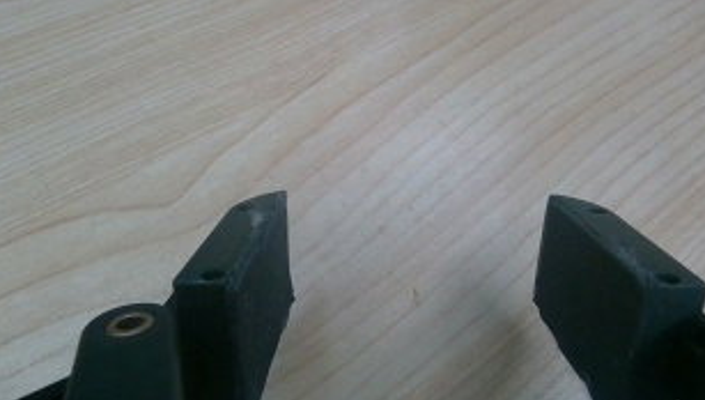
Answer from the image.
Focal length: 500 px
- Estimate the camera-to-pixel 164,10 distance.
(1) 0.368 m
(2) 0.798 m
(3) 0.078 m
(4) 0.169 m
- 4
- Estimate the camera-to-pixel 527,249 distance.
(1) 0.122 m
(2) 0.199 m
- 1
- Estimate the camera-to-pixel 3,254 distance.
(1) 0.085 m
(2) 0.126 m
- 2
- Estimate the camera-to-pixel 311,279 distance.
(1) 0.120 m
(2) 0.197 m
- 1
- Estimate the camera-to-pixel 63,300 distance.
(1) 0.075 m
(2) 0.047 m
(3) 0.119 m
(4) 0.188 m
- 3
